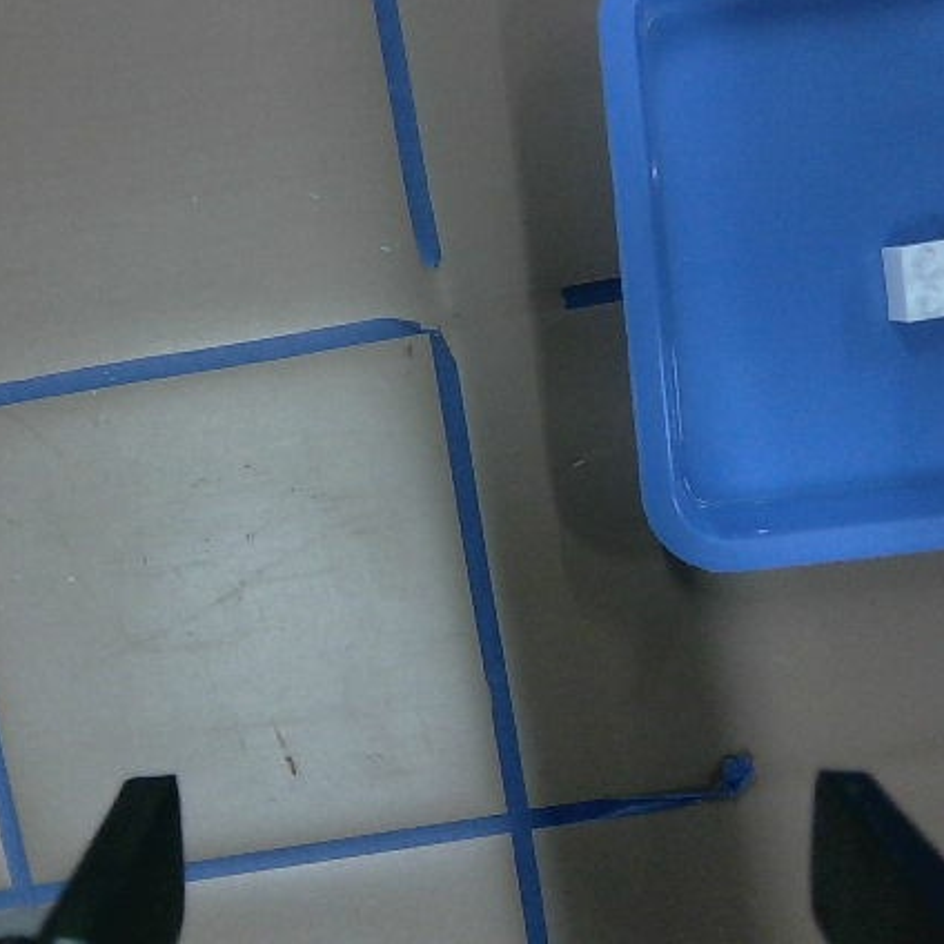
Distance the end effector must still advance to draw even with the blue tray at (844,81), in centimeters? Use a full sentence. The gripper's remaining advance to be level with the blue tray at (844,81) is 30.3 cm.
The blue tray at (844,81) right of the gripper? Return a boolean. True
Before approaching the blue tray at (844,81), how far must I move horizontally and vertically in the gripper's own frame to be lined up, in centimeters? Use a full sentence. In the gripper's frame, pointing the fingers straight at the blue tray at (844,81) calls for a shift of 17.0 cm to the right and 17.0 cm up.
